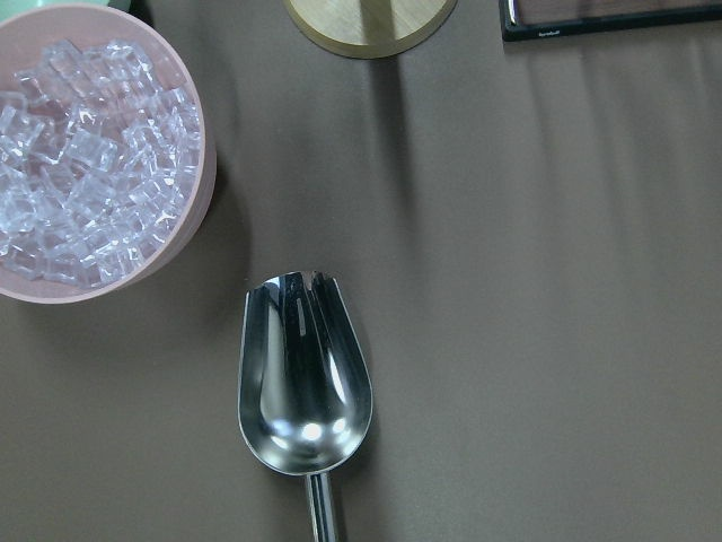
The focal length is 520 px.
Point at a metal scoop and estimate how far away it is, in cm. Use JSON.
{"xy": [305, 384], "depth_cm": 38.2}
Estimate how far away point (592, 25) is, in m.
0.40
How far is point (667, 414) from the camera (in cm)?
38.1
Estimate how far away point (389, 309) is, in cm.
40.6
